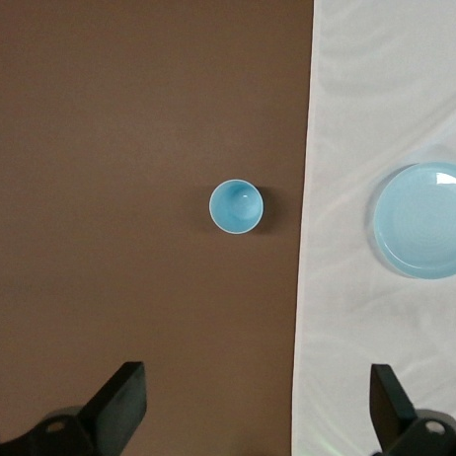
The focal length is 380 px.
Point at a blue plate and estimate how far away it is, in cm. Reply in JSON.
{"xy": [432, 220], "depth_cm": 60.3}
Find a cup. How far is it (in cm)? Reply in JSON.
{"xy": [236, 207], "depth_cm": 62.0}
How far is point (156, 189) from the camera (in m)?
0.62
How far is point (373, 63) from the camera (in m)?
0.58
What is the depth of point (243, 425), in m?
0.68
